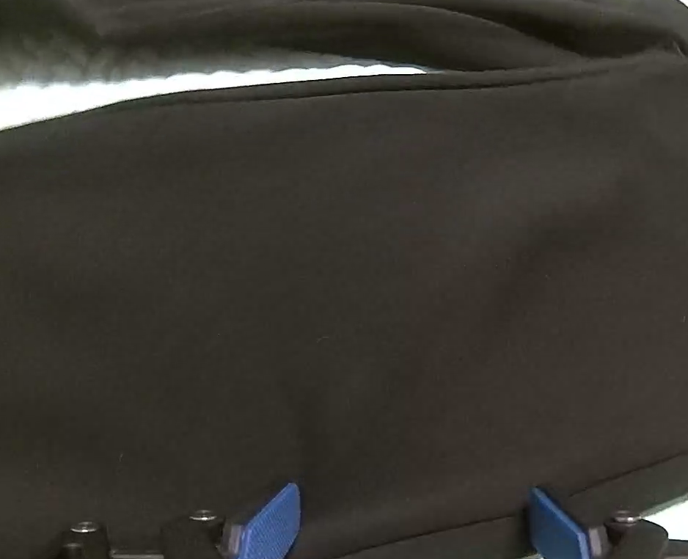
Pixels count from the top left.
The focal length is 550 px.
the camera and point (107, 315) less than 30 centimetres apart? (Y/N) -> Y
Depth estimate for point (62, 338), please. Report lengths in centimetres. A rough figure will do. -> 15 centimetres
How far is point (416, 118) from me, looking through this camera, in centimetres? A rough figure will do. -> 24 centimetres
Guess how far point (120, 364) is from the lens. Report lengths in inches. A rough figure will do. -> 6 inches
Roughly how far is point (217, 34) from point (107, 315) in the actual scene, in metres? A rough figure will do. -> 0.20 metres
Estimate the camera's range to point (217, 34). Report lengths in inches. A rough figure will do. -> 11 inches
